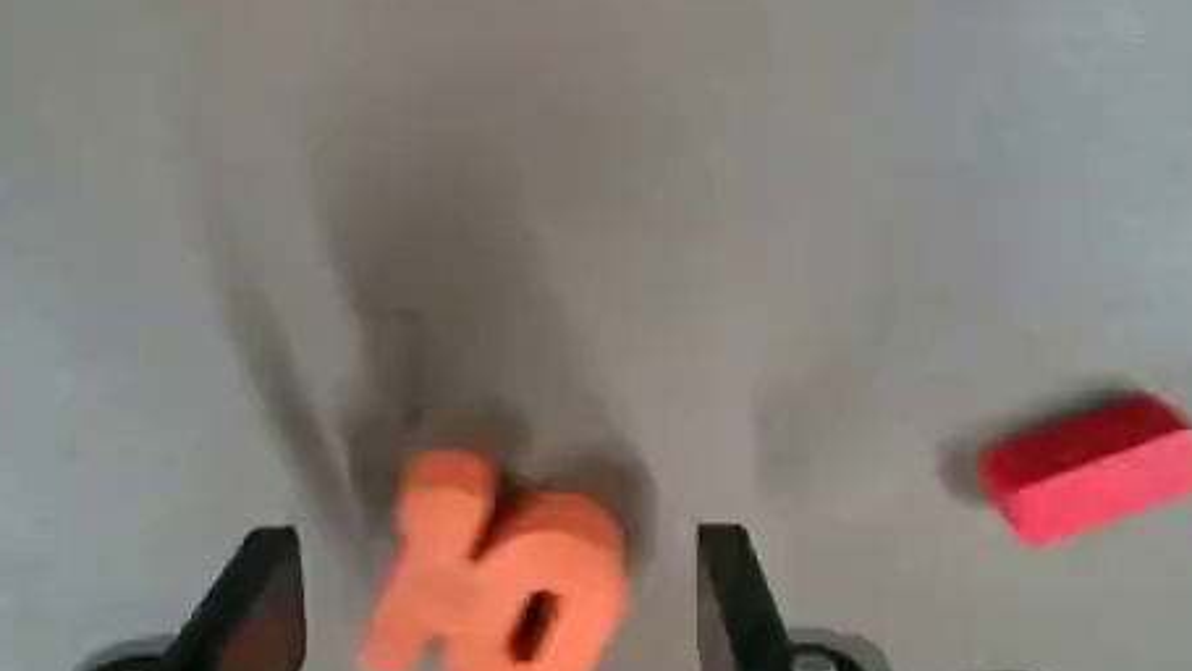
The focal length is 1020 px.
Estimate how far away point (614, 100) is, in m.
0.155
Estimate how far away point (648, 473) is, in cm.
17.0
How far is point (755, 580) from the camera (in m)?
0.126
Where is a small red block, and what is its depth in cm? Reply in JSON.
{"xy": [1085, 473], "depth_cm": 15.9}
